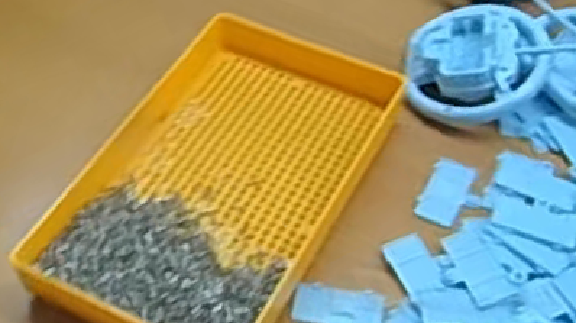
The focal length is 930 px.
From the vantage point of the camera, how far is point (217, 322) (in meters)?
0.512

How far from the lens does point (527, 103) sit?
2.162ft

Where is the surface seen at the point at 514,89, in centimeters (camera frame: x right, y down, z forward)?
(15.6, -5.0, 64.5)

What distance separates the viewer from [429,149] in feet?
2.082

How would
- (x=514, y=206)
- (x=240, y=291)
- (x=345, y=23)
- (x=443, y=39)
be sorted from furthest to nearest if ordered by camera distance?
(x=345, y=23) → (x=443, y=39) → (x=514, y=206) → (x=240, y=291)

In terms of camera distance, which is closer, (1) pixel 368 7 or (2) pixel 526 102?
(2) pixel 526 102

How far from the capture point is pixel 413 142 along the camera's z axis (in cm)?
63.9

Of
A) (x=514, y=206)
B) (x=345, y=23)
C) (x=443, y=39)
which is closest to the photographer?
(x=514, y=206)

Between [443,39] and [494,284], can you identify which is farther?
[443,39]

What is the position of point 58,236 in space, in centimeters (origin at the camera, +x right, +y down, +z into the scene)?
(-13.8, 4.5, 55.5)

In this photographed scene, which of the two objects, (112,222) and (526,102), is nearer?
(112,222)

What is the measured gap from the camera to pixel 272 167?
61.2 centimetres

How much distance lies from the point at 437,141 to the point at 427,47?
0.248ft

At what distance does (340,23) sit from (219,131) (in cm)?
16.7

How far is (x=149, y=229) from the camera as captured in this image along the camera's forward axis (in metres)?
0.569

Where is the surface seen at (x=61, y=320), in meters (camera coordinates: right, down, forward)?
(-0.133, 0.093, 0.543)

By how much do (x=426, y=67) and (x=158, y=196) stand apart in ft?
0.703

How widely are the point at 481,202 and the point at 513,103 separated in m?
0.091

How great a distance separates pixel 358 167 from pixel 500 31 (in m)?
0.149

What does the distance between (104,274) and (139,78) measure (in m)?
0.211

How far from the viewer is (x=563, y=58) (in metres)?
0.658

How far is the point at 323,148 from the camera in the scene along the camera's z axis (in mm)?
624

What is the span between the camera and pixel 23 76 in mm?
701
